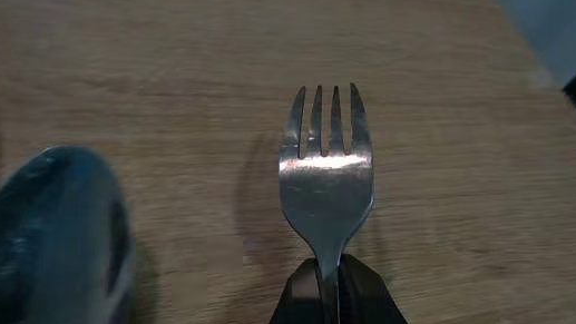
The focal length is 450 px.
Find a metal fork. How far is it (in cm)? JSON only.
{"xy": [326, 188], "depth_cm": 11.6}
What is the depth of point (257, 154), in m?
0.162
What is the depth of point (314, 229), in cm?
10.9
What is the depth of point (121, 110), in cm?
15.7
